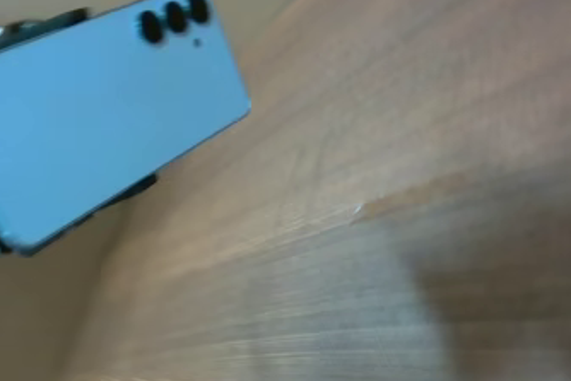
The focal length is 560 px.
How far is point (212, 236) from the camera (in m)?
0.584
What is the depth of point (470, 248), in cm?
27.0
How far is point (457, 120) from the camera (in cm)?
32.1
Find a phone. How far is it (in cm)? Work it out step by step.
Location: (60, 117)
Edge pixels: (54, 32), (115, 197)
Span in pixels = √((115 − 54)² + (197 − 32)²) = 176 px
True span ≈ 6.9 cm
Depth = focal length × true span / span in pixels = 560 × 6.9 / 176 = 22.0 cm
